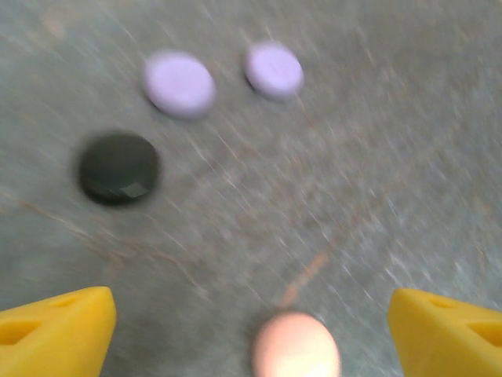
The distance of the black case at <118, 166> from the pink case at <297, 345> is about 14.2 centimeters.
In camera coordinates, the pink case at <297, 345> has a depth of 16.7 centimeters.
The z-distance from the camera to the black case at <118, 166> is 17.8 centimeters.
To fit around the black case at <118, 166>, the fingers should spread 4.4 centimeters.
